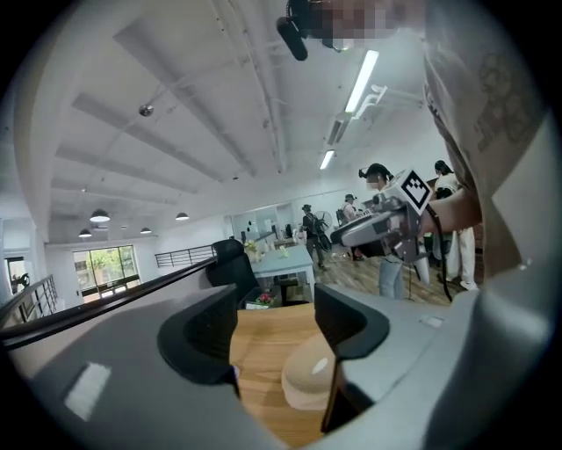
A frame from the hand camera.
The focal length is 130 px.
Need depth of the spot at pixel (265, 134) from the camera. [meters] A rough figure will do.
Roughly 2.9 metres.
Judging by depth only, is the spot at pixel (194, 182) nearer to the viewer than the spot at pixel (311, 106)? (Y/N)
N
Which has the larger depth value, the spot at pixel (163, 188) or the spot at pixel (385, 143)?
The farther one is the spot at pixel (163, 188).
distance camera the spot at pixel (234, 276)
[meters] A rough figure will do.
1.0 metres or so.
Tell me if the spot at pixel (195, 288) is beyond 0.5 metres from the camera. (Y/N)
Y
